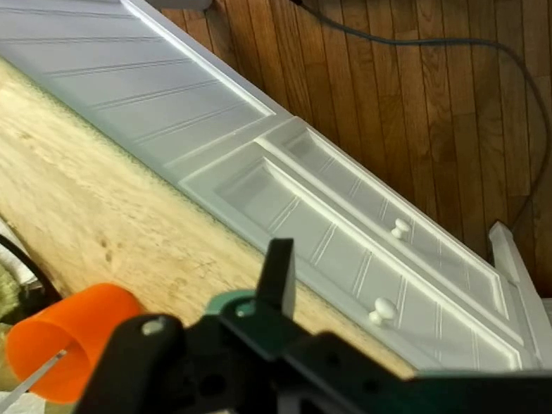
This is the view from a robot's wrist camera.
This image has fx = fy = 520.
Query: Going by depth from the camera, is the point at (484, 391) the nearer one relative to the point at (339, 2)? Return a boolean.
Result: True
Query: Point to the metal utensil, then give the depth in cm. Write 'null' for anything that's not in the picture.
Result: (14, 395), 43.1 centimeters
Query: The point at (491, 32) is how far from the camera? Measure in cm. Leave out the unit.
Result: 108.4
